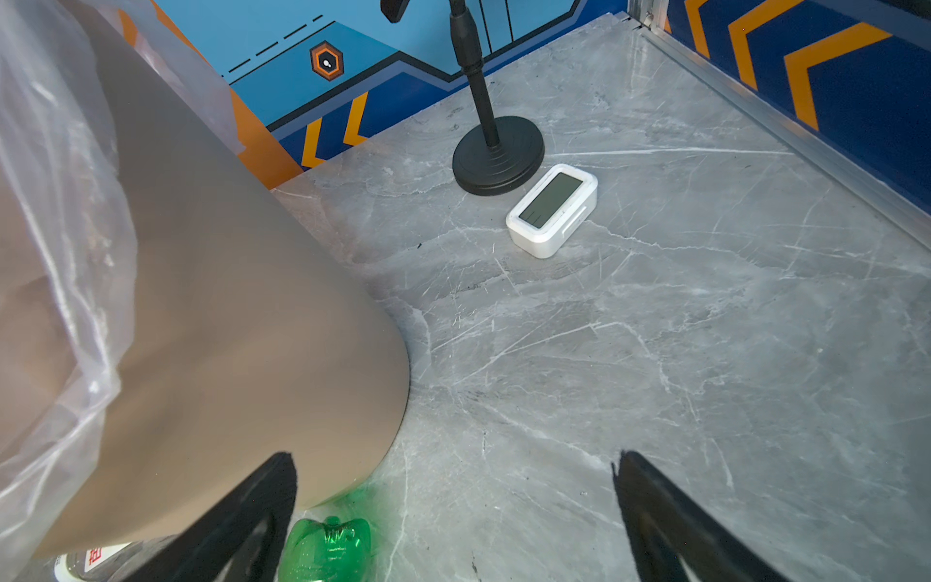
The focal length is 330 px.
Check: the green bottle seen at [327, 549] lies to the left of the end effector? yep
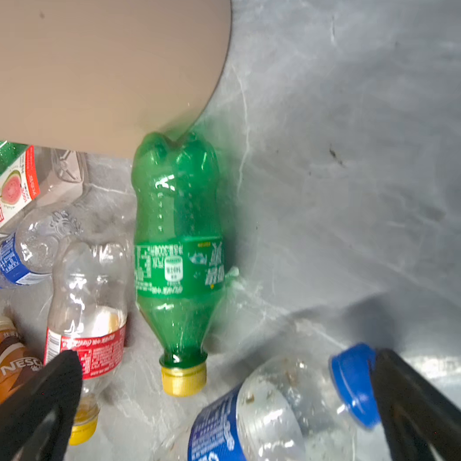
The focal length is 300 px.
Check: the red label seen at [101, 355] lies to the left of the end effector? yep
